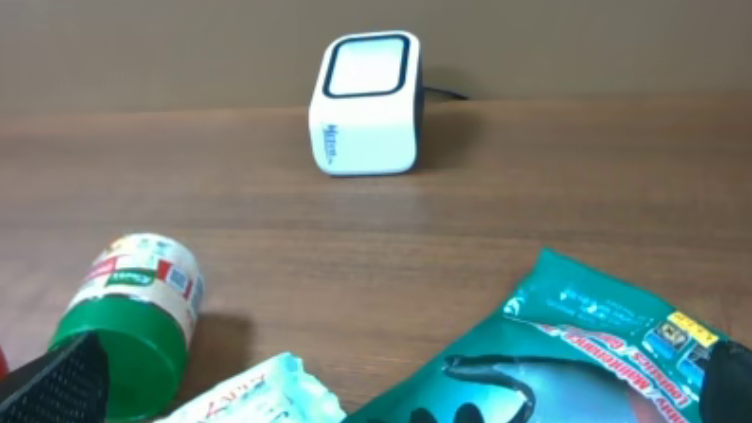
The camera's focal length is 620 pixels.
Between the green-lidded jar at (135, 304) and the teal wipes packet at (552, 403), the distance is 8.2 inches.
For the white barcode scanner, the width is 3.7 inches.
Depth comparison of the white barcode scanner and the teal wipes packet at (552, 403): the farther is the white barcode scanner.
